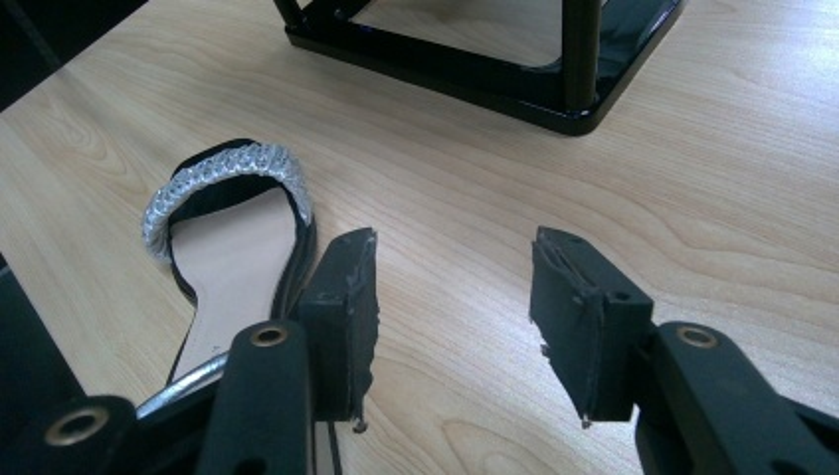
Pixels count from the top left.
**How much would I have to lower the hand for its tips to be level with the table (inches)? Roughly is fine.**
Around 3 in.

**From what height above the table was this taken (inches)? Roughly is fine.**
Around 7 in.

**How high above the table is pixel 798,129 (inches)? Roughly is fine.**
Around 0 in.

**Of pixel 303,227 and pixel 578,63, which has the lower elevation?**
Pixel 303,227.

